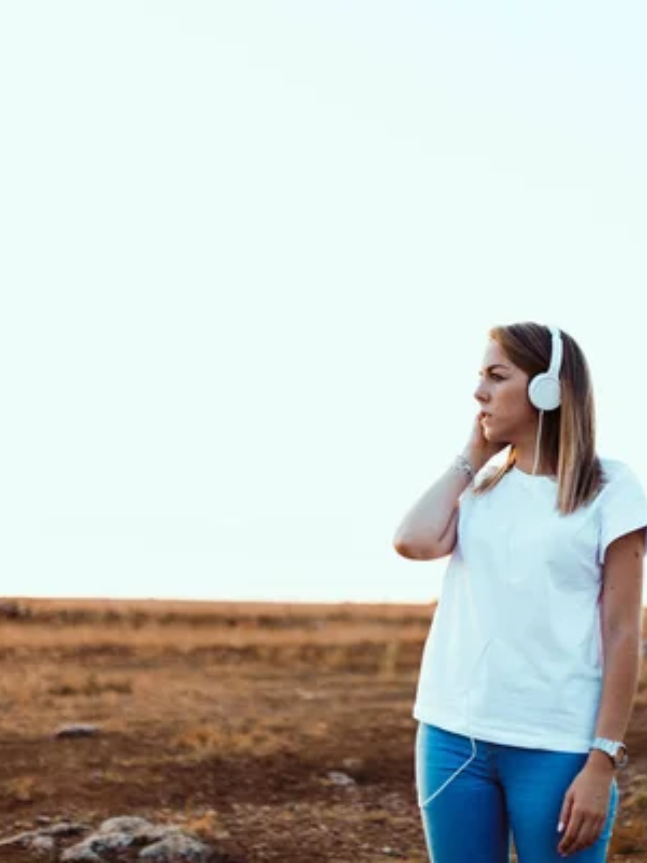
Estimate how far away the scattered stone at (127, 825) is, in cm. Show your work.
Endpoints: (98, 825), (152, 824)
Physical size ≈ 33.5 cm
Apparent size = sqrt((152 - 98)^2 + (825 - 824)^2) = 54 px
Focal length ≈ 1390 px
Depth = focal length * physical size / apparent size = 1390 * 33.5 / 54 = 862.3 cm
